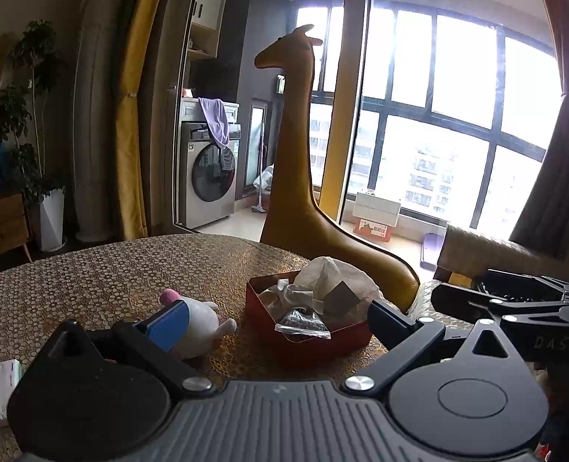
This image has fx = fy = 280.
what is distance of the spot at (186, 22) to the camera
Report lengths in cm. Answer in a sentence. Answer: The camera is 120 cm from the spot at (186, 22).
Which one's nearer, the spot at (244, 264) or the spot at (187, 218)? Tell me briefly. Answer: Should be the spot at (244, 264).
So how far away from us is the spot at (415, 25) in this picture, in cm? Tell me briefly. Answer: Depth: 177 cm.
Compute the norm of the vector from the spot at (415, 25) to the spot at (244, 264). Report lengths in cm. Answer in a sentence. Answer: My estimate is 258 cm.
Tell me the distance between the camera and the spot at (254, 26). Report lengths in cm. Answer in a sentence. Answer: The depth is 189 cm.
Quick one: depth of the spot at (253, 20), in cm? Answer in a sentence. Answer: It's about 185 cm away.
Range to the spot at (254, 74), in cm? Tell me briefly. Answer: About 215 cm from the camera.
